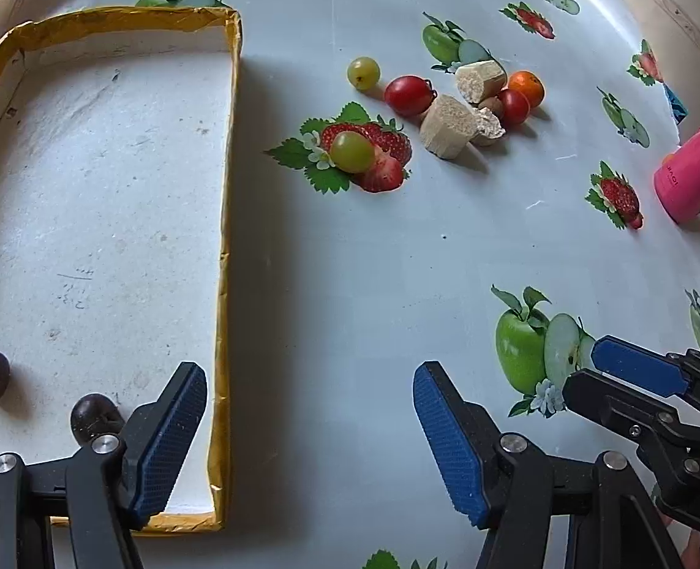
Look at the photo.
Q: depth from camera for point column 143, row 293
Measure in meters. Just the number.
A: 0.162
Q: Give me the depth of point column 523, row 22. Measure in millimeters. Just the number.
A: 350
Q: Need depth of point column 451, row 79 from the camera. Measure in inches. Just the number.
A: 11.0
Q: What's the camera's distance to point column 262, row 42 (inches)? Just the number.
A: 9.4
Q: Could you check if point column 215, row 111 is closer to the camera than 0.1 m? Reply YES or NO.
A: NO
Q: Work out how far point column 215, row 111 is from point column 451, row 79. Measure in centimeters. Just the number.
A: 19.8
